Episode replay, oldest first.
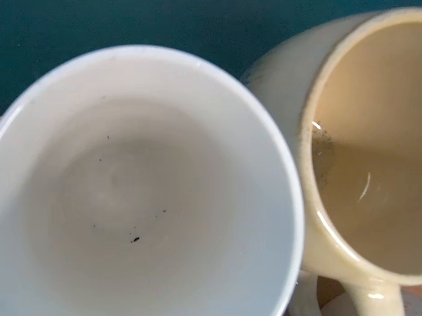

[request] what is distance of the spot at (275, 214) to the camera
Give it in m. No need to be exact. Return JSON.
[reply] {"answer_m": 0.08}
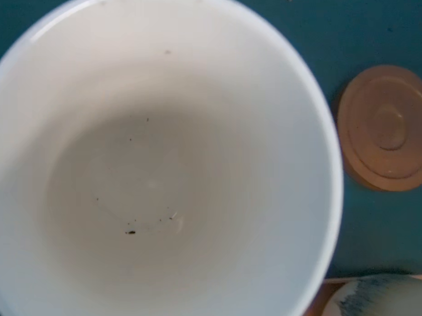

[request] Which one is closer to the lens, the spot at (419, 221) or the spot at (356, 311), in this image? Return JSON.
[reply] {"answer": "spot at (356, 311)"}
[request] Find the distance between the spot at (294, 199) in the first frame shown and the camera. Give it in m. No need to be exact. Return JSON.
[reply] {"answer_m": 0.07}
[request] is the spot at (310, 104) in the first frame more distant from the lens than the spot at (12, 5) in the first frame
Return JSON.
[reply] {"answer": false}
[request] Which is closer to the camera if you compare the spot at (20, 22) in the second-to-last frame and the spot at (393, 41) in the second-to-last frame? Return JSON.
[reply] {"answer": "spot at (393, 41) in the second-to-last frame"}
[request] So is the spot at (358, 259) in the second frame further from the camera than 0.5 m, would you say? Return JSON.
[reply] {"answer": false}
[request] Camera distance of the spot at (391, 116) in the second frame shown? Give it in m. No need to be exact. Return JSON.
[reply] {"answer_m": 0.32}
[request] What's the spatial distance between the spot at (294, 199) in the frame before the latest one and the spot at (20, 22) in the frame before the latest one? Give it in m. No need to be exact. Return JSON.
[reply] {"answer_m": 0.17}
